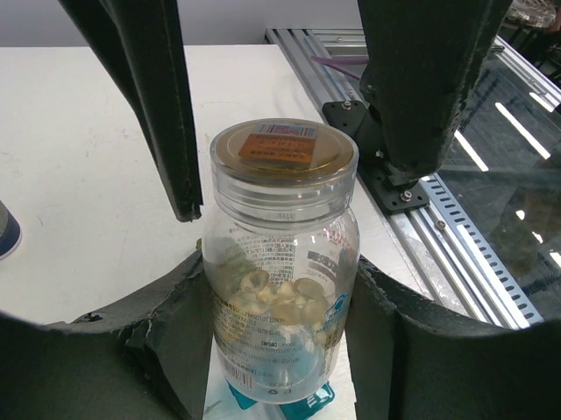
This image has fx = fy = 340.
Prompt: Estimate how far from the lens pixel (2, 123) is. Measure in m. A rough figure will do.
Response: 0.37 metres or so.

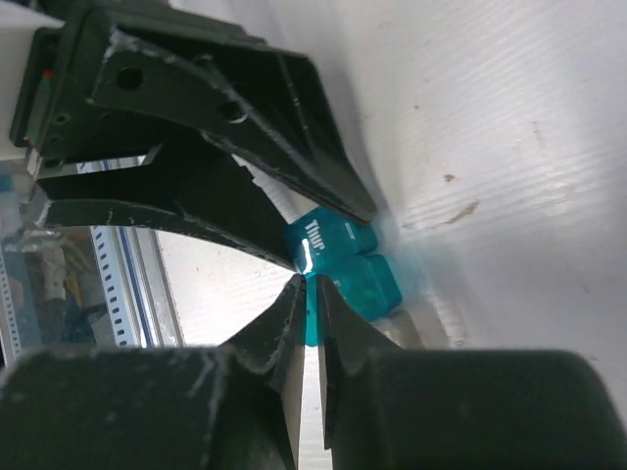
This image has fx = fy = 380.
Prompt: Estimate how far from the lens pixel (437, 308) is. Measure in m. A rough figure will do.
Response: 0.17 metres or so.

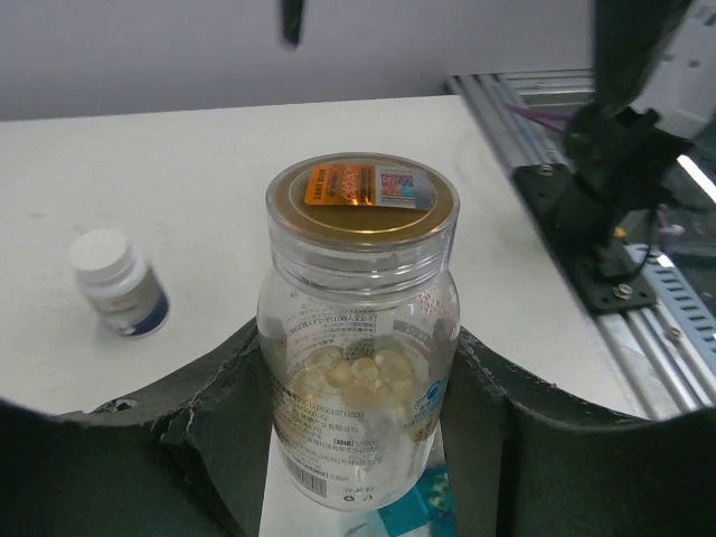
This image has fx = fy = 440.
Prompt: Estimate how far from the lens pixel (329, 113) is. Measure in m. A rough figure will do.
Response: 0.56 metres or so.

